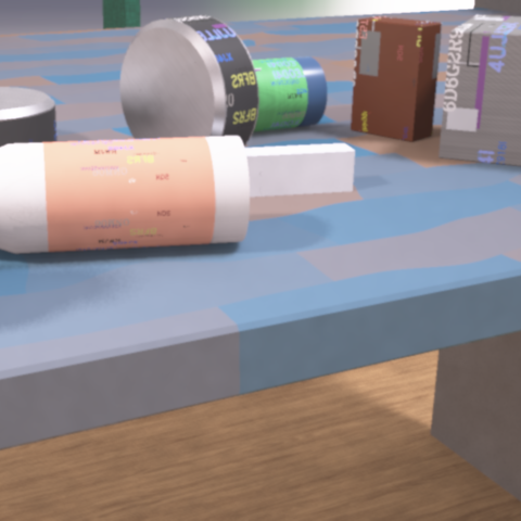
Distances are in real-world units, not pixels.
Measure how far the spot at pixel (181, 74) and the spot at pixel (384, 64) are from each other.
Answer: about 16 cm
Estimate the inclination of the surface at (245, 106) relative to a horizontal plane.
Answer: about 87°
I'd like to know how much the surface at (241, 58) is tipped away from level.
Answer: about 56°
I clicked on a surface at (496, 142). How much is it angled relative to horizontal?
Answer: about 90°
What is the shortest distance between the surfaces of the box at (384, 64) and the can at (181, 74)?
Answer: about 13 cm
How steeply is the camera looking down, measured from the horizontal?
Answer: about 21°
